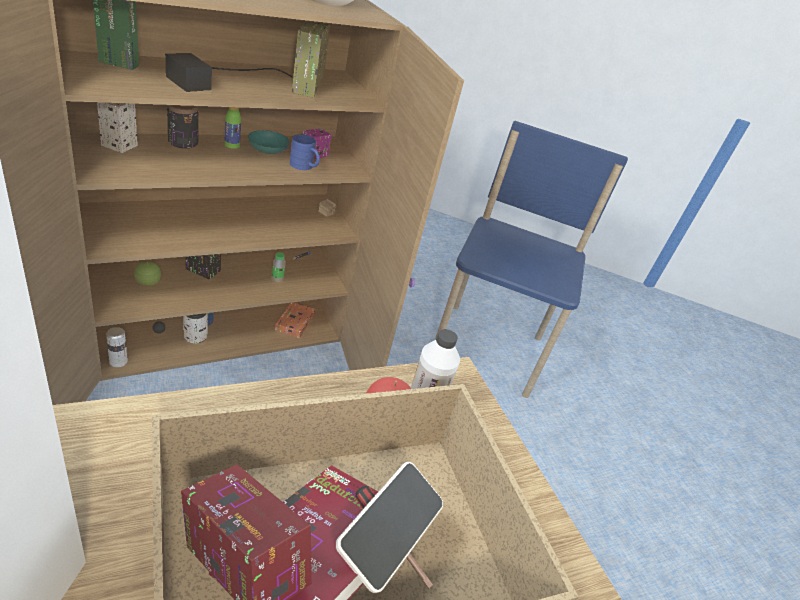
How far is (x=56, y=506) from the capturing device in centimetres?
53.9

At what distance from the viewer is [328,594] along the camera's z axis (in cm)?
57.3

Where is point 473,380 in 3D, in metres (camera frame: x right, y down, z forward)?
(0.126, 0.138, 0.999)

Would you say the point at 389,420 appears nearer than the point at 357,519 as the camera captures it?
No

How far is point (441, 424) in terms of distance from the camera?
842 mm

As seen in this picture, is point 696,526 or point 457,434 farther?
point 696,526

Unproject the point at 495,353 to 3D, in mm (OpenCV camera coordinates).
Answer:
(390, 219, 2377)

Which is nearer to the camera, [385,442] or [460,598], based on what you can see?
[460,598]

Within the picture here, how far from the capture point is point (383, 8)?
279.2 cm

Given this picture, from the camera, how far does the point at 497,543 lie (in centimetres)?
72.6

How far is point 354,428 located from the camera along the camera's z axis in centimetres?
78.3

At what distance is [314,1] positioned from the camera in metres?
1.561

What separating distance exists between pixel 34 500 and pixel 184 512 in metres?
0.140

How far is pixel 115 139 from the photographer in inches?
62.91

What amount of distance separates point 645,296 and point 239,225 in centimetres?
212.4

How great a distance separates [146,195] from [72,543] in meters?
1.473

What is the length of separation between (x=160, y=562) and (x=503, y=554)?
1.303ft
